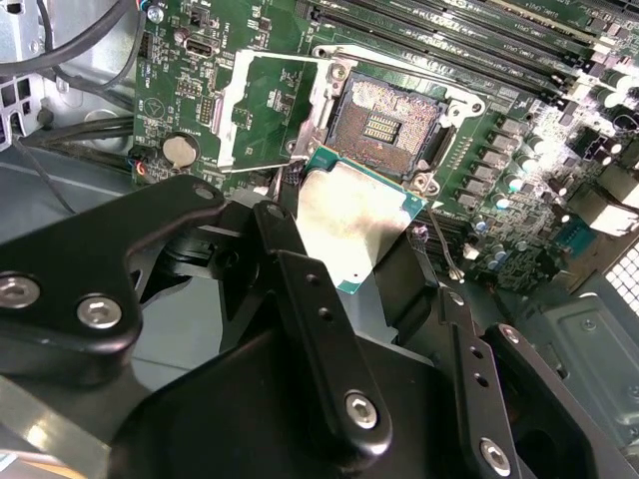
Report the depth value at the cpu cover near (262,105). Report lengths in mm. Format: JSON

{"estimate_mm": 229}

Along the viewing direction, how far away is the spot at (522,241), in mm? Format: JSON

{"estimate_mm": 280}

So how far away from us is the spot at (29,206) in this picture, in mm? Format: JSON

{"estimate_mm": 228}

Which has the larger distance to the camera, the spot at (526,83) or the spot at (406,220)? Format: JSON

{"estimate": "spot at (526,83)"}

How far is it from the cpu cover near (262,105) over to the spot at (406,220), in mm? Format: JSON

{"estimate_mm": 126}

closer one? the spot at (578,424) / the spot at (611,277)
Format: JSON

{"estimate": "spot at (578,424)"}

